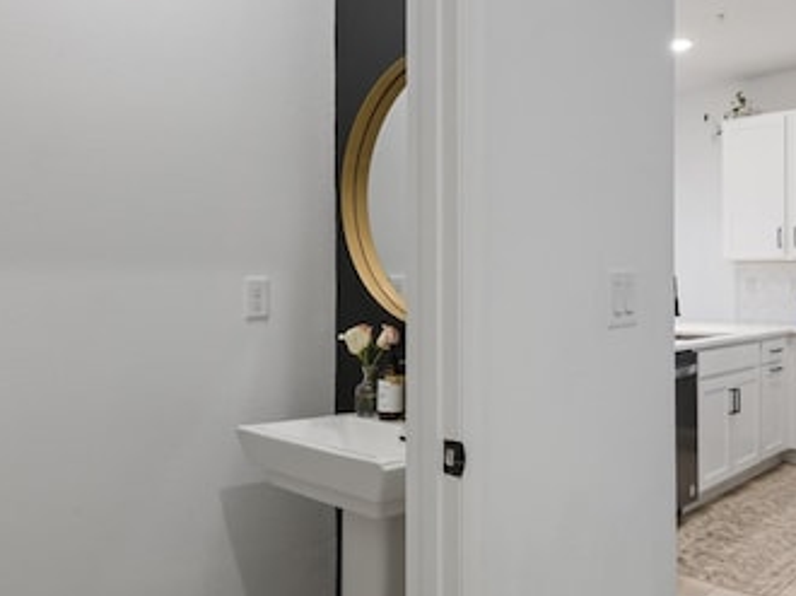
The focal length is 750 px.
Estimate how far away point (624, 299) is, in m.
1.62
